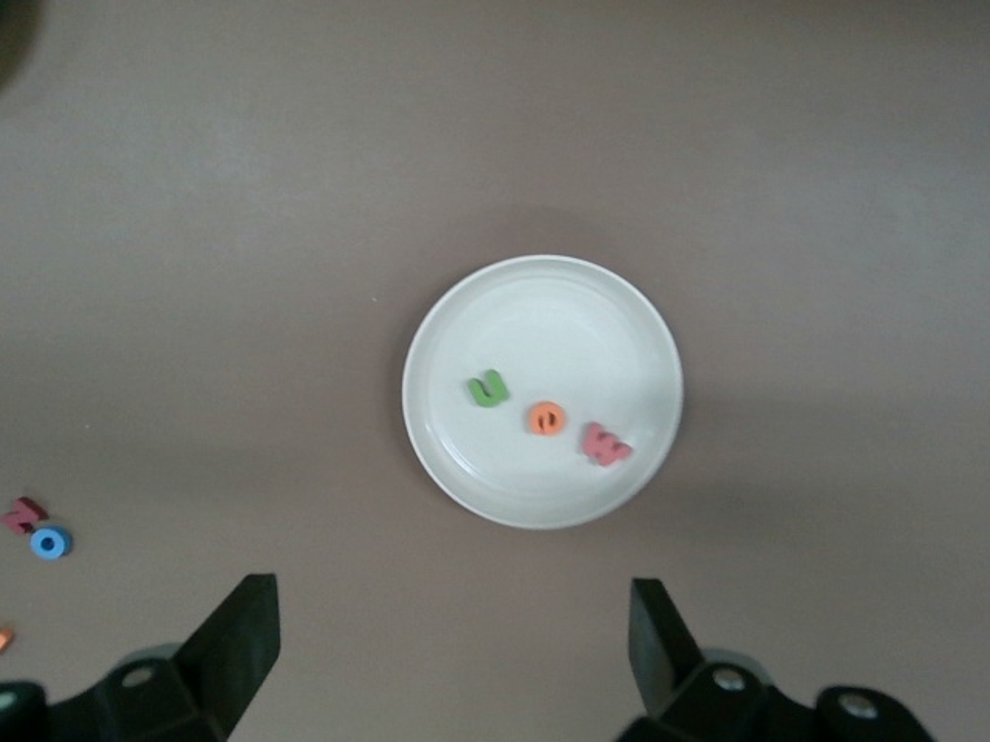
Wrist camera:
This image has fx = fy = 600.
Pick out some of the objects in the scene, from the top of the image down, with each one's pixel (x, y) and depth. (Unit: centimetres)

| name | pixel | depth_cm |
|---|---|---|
| white plate | [514, 334] | 43.3 |
| red letter | [27, 512] | 45.9 |

